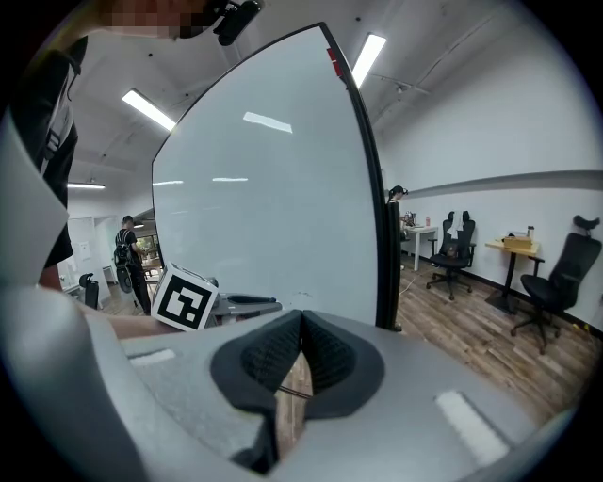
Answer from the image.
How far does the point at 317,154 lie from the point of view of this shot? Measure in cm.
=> 25.0 cm.
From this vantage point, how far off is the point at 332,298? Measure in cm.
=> 29.5 cm.
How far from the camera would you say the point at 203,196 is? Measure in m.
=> 0.410 m.
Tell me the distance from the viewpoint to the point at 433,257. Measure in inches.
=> 63.1 in.
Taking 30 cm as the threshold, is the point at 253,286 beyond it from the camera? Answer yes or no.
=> Yes.
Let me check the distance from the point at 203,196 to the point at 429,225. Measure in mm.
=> 3300 mm.
